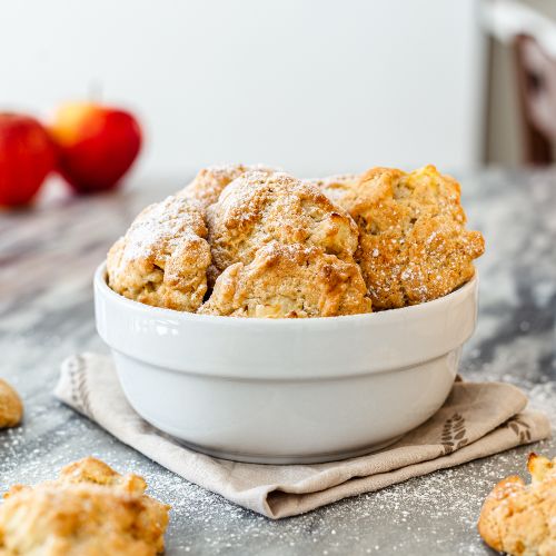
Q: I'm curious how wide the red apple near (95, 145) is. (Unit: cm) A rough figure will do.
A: Maybe 7 cm.
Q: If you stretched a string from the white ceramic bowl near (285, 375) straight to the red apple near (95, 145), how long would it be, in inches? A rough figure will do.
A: Straight line: 26 in.
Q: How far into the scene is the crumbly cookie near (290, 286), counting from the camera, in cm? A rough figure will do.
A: 52 cm from the camera.
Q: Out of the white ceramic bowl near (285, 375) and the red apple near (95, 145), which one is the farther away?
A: The more distant is the red apple.
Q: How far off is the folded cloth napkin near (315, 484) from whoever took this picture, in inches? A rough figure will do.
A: Approximately 20 in.
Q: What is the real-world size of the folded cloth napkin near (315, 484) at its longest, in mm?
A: close to 203 mm
